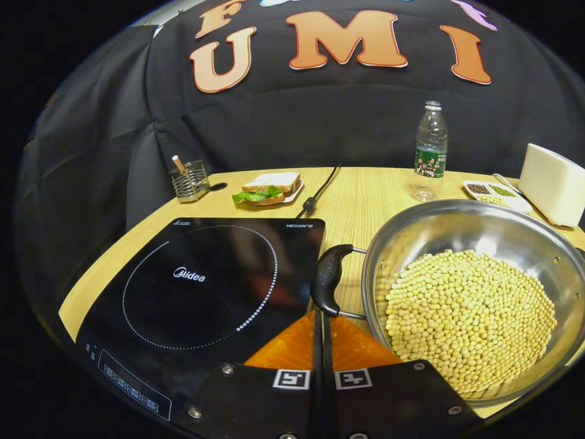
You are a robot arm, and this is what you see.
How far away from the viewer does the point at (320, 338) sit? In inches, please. Approximately 4.0 in.
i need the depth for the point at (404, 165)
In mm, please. Approximately 589 mm.
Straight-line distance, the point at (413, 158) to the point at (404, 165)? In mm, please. Approximately 44 mm.
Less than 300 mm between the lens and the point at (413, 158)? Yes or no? No.
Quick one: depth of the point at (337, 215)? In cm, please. Approximately 37.1 cm.
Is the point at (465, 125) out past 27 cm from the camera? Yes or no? Yes.
